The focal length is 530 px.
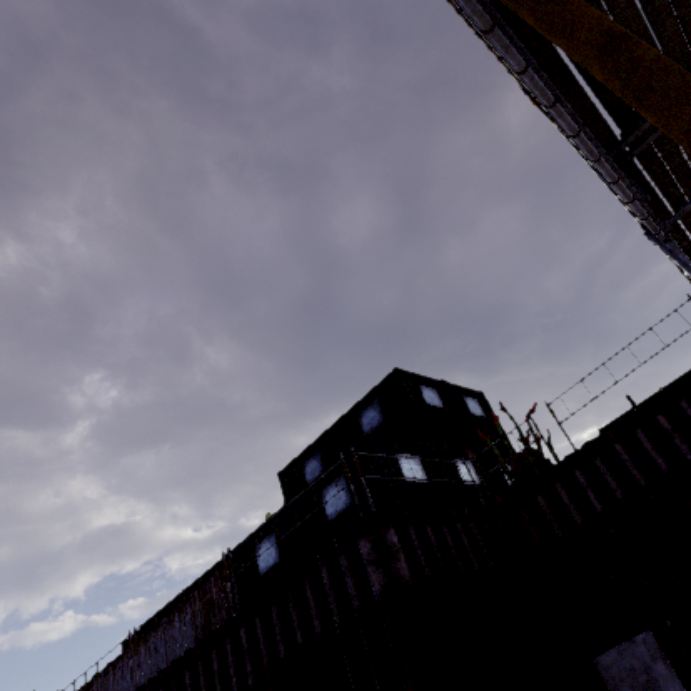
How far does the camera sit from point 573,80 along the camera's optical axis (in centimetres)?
368

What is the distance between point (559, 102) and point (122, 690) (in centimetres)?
2093

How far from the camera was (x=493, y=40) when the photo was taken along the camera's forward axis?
2534 millimetres

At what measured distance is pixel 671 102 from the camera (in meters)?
0.79

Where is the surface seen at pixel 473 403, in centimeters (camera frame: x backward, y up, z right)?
(-1840, -198, 450)

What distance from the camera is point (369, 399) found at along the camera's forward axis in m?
16.8

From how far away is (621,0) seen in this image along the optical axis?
10.8 feet

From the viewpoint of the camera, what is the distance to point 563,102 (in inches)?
125

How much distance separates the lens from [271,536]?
14849mm

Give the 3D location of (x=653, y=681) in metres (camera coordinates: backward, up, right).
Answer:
(-6.08, -3.84, 3.55)

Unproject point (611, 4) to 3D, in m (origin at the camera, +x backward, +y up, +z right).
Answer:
(-3.29, 2.33, 1.82)

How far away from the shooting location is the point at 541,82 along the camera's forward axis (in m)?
2.82

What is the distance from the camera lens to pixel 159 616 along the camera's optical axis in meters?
17.9

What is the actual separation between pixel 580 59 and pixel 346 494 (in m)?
12.9
